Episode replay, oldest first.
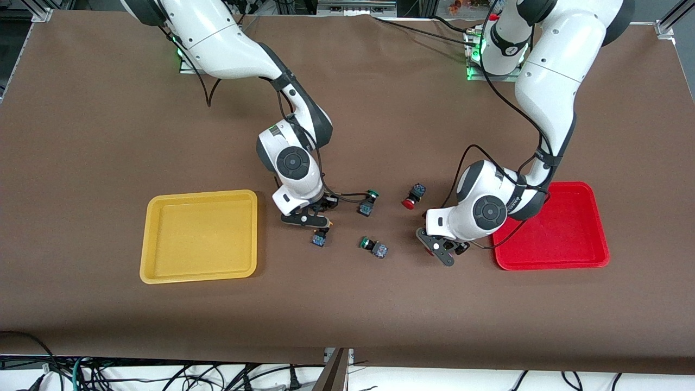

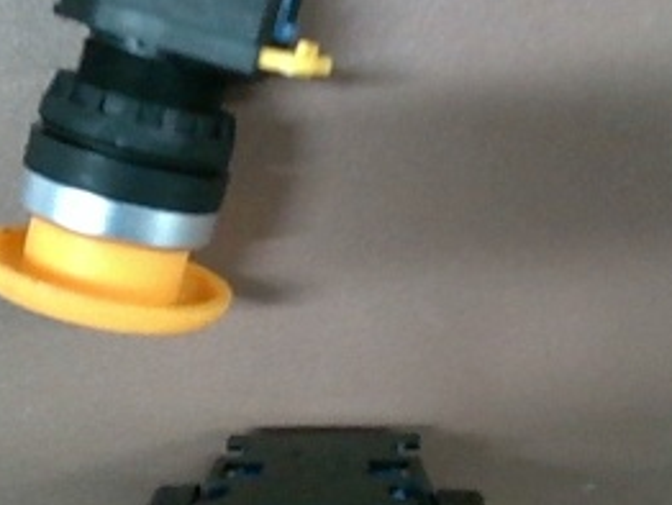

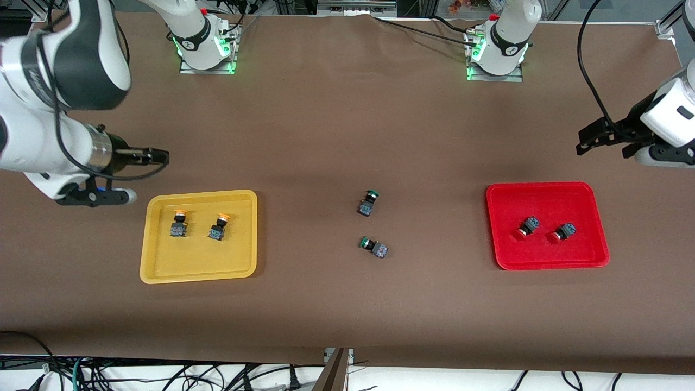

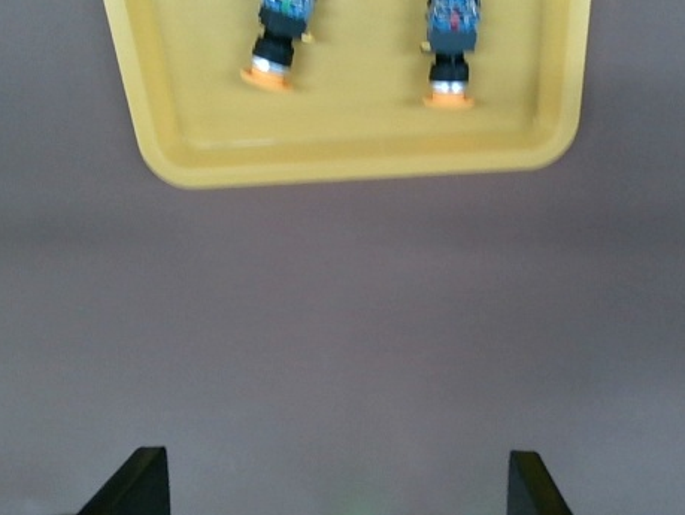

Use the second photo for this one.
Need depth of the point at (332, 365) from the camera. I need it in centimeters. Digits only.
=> 17
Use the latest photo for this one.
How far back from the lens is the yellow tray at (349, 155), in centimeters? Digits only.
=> 45
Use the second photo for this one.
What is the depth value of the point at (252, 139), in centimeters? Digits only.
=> 16
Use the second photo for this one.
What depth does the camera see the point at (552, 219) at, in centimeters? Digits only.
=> 16
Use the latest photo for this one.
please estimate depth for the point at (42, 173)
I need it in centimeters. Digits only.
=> 49
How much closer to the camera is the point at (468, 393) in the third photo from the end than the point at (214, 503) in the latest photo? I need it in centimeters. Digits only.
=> 49
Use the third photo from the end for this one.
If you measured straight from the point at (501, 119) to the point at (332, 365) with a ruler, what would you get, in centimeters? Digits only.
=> 5
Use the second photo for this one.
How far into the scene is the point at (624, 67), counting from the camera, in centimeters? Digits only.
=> 16
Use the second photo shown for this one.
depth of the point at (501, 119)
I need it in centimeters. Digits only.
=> 16
